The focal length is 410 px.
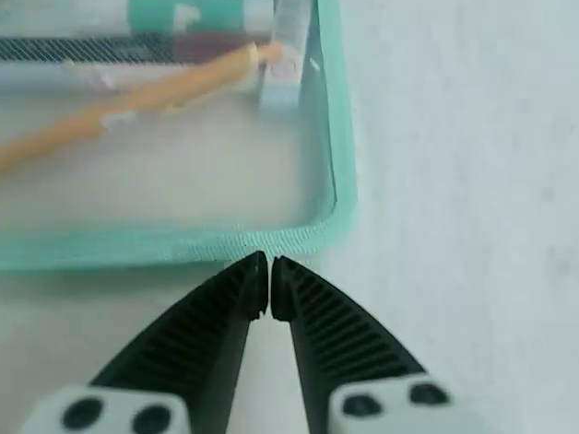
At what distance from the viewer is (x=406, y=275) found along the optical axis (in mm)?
190

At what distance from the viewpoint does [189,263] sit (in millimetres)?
185

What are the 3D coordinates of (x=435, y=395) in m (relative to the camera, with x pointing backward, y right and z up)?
(-0.079, 0.028, -0.034)

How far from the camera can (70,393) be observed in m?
0.08

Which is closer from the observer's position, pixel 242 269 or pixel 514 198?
pixel 242 269

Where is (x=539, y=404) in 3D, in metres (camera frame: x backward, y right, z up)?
(-0.178, 0.109, -0.082)

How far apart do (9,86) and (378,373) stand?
222 mm

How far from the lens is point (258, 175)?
7.91 inches

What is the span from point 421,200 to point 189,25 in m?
0.15

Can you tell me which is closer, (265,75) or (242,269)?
(242,269)

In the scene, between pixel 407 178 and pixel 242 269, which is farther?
pixel 407 178

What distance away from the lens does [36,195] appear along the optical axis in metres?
0.20

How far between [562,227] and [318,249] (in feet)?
0.40

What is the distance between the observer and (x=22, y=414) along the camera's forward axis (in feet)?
0.55

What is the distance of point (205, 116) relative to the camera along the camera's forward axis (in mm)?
210

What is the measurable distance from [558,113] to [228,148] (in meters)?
0.17

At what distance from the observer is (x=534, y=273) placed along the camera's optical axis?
0.19m

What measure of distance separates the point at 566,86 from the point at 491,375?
158mm

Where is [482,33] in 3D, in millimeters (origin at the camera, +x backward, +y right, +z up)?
(-228, 107, 101)

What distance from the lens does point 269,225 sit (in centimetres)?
19.5
